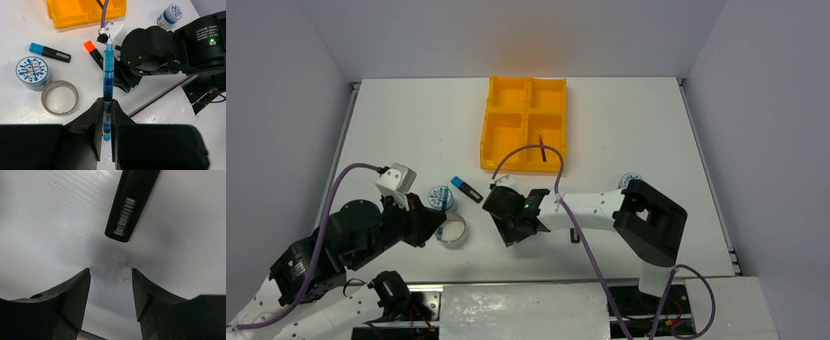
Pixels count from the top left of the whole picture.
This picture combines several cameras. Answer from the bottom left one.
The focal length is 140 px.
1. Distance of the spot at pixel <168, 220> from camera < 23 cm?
yes
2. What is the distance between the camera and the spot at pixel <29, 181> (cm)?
12 cm
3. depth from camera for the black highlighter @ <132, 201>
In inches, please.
4 in
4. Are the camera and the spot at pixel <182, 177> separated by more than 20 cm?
no
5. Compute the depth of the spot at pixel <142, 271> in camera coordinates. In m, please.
0.15 m
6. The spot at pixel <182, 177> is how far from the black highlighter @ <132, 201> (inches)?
2 in
